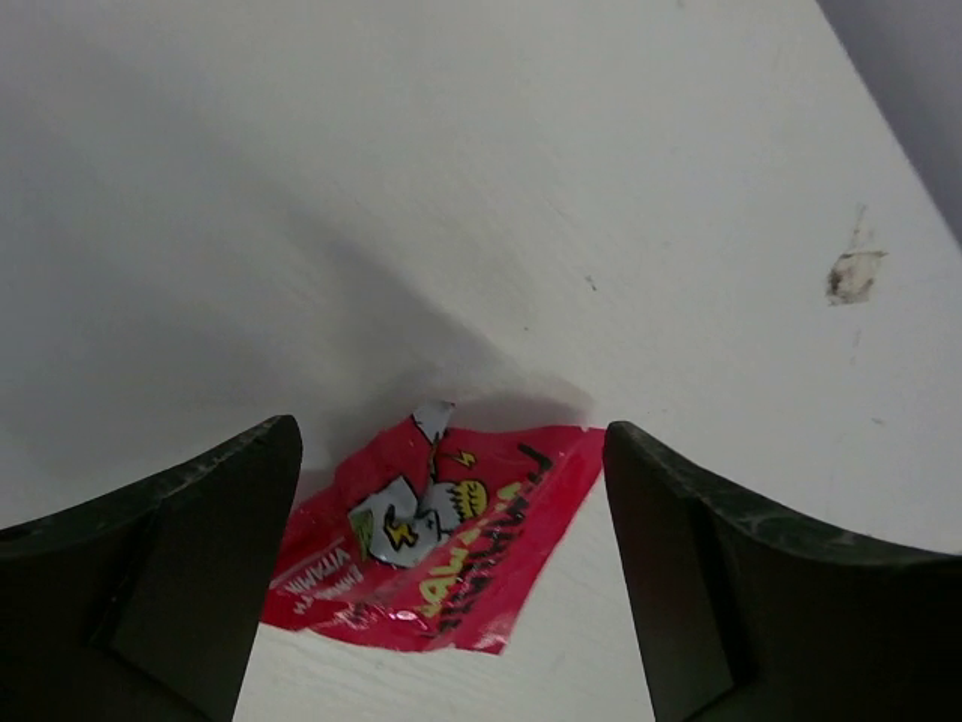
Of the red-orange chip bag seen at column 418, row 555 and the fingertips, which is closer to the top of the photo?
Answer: the fingertips
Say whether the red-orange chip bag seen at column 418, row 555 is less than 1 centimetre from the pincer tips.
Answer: nope
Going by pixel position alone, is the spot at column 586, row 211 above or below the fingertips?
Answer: above
